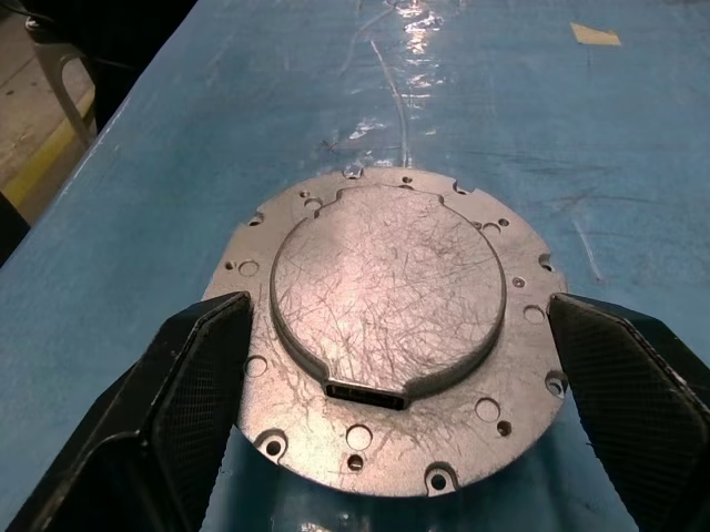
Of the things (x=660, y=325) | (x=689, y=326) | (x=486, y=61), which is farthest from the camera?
(x=486, y=61)

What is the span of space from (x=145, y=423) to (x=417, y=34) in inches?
11.57

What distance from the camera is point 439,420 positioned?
0.088m

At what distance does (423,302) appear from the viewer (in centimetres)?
9.9

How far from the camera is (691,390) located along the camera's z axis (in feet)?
0.204

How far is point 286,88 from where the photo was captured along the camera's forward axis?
0.820ft

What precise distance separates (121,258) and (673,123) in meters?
0.264

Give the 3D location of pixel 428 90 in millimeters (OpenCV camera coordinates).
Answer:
(43, -100, 241)

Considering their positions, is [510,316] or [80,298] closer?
[510,316]

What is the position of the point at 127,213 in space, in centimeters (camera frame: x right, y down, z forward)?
(-9.9, -2.6, 19.2)

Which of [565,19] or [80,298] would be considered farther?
[565,19]

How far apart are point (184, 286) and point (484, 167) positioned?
139 mm

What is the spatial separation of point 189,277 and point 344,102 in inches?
5.18

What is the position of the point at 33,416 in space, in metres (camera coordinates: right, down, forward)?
(-0.100, 0.046, 0.137)

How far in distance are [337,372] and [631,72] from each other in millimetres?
263

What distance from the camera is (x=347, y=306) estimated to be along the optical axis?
0.321ft

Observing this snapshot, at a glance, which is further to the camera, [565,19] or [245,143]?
[565,19]

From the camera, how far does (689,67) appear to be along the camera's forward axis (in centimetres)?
24.8

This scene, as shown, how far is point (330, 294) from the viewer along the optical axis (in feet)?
0.329

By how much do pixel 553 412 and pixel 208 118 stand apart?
0.218 m

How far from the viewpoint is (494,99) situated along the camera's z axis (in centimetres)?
23.4

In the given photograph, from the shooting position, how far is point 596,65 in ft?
0.830

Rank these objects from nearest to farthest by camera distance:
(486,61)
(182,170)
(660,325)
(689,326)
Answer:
(660,325) < (689,326) < (182,170) < (486,61)
